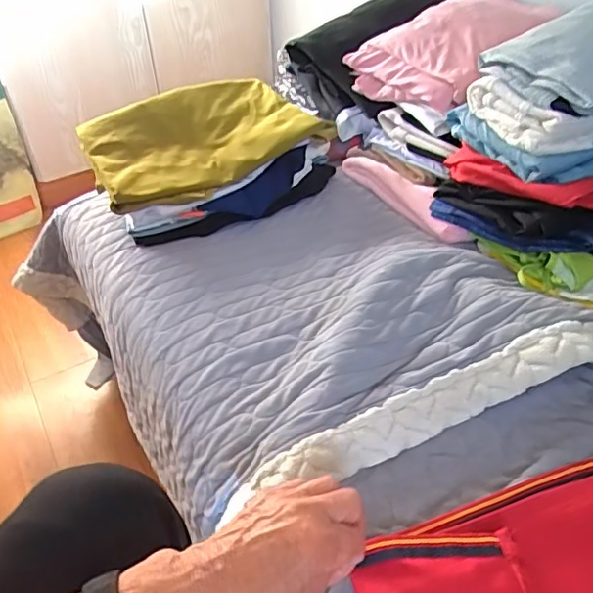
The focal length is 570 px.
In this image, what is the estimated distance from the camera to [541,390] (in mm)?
552

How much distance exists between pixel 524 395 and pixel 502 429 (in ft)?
0.146

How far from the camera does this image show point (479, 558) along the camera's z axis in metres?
0.414

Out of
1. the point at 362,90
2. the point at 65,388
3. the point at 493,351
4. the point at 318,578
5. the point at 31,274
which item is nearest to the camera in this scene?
the point at 318,578

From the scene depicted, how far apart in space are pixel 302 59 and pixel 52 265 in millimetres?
538

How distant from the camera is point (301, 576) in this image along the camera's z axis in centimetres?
35.0

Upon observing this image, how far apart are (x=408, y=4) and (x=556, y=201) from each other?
435mm

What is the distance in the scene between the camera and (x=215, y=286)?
68.5 cm

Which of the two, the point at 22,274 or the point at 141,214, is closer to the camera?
the point at 141,214

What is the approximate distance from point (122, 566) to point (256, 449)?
0.169 metres

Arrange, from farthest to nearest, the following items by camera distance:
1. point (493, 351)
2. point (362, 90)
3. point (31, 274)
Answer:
1. point (31, 274)
2. point (362, 90)
3. point (493, 351)

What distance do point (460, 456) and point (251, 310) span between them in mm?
271

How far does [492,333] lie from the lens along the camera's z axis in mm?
560

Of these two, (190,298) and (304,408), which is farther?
(190,298)

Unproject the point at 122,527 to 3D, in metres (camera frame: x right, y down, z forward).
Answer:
(-0.119, 0.158, 0.390)

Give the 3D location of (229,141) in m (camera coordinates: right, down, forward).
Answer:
(-0.096, -0.221, 0.815)

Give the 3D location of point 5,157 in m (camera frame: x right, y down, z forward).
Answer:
(-0.765, -0.367, 1.501)

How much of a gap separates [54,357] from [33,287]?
263mm

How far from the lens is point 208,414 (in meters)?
0.566

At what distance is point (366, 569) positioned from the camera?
16.65 inches

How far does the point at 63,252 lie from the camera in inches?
36.99

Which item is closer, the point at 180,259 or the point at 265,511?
the point at 265,511

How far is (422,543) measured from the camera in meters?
0.428
